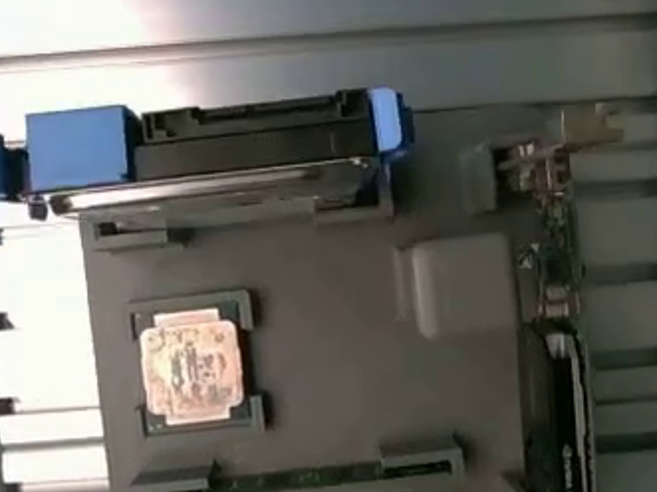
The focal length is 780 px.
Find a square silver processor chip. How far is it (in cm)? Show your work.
Position in the image: (193, 371)
Opposite edges: (186, 312), (197, 421)
Span in the image = √((197 - 186)² + (421 - 312)²) = 110 px
Real span ≈ 4.8 cm
Distance = focal length × real span / span in the image = 780 × 4.8 / 110 = 34.0 cm
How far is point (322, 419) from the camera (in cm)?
35.7
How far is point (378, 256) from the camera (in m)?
0.359
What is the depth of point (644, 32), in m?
0.369
